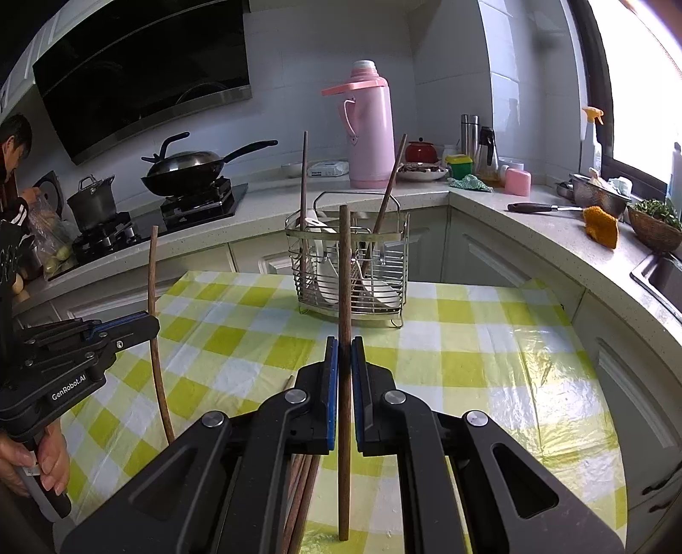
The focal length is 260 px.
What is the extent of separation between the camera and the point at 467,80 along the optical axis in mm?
648

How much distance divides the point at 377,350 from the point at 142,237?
0.695 metres

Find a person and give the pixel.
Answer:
(13, 179)

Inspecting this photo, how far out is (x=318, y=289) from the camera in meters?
0.380

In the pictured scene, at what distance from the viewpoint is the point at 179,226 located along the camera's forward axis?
0.598 meters

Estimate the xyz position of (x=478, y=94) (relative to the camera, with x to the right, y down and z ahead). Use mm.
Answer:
(457, -633, 634)

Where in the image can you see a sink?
(665, 277)

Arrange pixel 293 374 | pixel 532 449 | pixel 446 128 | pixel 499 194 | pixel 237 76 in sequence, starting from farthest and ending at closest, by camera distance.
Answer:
pixel 446 128, pixel 237 76, pixel 499 194, pixel 293 374, pixel 532 449

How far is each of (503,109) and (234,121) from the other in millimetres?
1033

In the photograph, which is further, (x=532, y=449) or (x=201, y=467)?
(x=532, y=449)

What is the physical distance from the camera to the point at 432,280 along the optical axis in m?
0.804

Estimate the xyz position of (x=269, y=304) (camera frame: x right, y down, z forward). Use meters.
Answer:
(-0.127, 0.040, 0.443)

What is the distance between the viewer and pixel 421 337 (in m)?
0.347

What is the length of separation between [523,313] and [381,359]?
255 millimetres

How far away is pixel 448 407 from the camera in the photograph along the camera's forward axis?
249mm

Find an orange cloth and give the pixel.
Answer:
(601, 225)

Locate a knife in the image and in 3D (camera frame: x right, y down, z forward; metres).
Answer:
(541,208), at (0.454, -0.167, 0.456)

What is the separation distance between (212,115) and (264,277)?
854mm

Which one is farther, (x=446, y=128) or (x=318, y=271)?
(x=446, y=128)

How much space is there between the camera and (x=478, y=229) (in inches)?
22.95

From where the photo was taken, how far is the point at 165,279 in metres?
0.576

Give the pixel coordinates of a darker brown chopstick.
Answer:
(345,281)
